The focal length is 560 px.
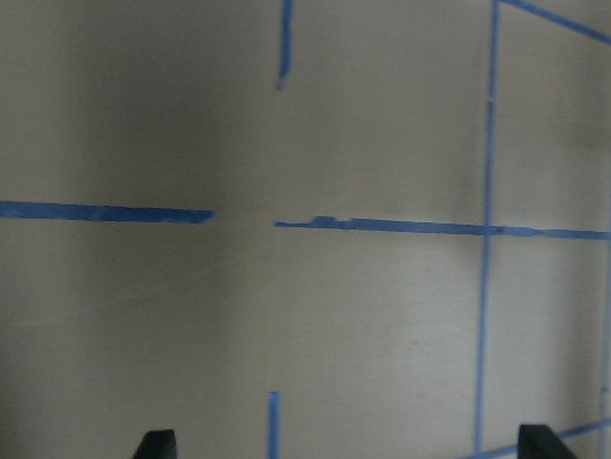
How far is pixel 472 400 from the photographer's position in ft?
1.912

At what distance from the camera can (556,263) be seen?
25.62 inches

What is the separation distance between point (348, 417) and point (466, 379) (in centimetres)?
15.2

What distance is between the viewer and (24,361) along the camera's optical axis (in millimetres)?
350

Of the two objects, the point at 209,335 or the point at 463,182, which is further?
the point at 463,182

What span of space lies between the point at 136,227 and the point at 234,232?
75 millimetres

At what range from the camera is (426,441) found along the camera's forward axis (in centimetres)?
54.9

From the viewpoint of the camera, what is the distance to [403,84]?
1.663ft

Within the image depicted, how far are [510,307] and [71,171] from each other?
0.468 metres

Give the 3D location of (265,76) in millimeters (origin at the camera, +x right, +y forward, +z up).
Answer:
(-31, 431, 118)

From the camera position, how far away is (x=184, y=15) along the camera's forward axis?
1.288 feet

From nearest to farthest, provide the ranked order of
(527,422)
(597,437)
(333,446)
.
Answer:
(333,446) < (527,422) < (597,437)

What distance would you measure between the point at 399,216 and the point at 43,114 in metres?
0.306

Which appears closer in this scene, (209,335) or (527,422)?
(209,335)

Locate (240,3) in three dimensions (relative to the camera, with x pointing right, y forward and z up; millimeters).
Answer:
(-48, 416, 168)

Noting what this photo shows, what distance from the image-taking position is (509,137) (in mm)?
591

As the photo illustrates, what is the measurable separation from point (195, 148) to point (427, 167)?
0.233 m

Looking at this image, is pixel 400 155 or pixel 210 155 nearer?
pixel 210 155

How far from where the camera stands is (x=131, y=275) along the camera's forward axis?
1.257 ft

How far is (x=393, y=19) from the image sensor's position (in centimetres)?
49.5

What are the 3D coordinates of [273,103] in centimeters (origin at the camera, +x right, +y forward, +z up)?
(-2.5, 43.5, 9.8)

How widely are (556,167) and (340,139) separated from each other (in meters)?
0.306

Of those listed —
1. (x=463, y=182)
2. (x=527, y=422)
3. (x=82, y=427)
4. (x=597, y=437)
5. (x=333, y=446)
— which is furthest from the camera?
(x=597, y=437)
